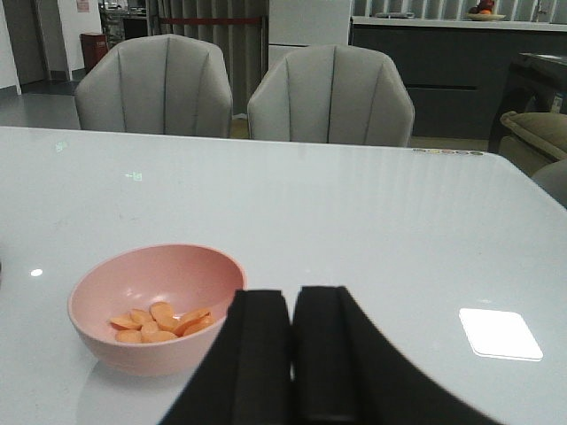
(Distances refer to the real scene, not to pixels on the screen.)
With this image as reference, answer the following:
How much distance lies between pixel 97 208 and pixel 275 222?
9.72 inches

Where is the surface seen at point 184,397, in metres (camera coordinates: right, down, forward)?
(-0.016, 0.033, 0.075)

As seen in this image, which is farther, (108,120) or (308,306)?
(108,120)

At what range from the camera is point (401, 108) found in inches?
46.80

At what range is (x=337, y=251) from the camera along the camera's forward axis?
51.5 cm

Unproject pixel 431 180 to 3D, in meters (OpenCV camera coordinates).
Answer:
(0.250, -0.037, 0.729)

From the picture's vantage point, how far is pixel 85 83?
129.9 centimetres

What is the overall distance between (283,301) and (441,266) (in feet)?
1.403

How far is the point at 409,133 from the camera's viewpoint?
3.917 feet

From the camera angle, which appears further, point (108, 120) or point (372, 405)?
point (108, 120)

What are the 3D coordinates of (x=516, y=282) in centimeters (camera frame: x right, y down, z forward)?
(25.0, 8.6, 46.6)

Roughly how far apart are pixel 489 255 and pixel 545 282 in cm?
6.5

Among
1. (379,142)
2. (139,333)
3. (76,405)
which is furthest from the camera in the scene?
(379,142)

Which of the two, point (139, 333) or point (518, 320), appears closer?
point (139, 333)

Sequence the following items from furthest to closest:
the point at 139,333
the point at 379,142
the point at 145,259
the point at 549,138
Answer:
the point at 549,138
the point at 379,142
the point at 145,259
the point at 139,333

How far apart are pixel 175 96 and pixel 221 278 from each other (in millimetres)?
1102

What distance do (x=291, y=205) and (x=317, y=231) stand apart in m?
0.083

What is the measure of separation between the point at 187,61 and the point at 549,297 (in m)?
1.192

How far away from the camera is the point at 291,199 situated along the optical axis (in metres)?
0.646

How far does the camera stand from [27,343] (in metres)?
0.365

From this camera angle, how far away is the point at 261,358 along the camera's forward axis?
0.087 m

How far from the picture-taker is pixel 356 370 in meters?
0.083

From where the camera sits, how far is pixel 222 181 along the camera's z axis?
2.300 feet
